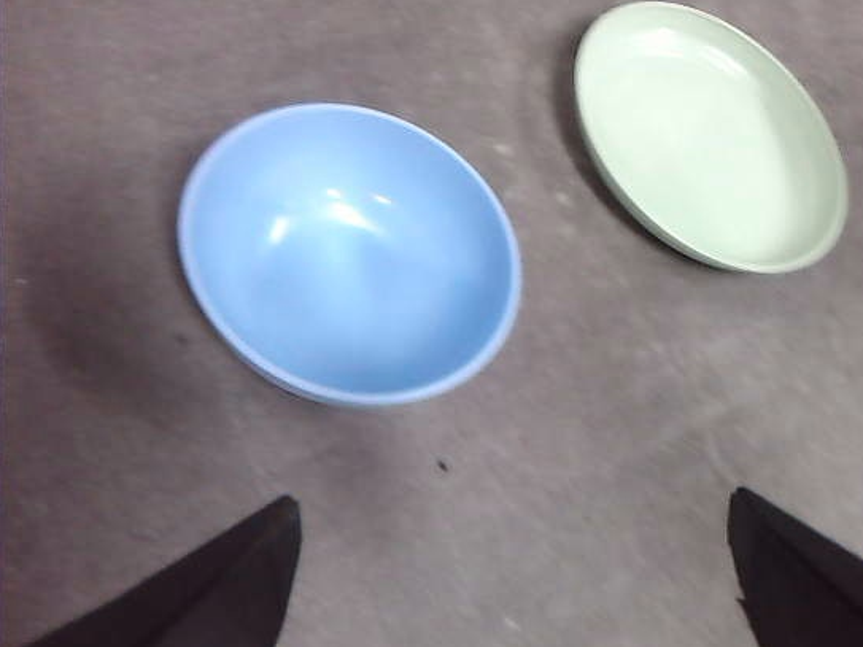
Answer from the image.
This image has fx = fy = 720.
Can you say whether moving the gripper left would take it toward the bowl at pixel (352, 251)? Yes.
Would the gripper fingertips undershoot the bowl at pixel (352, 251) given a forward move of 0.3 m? No.
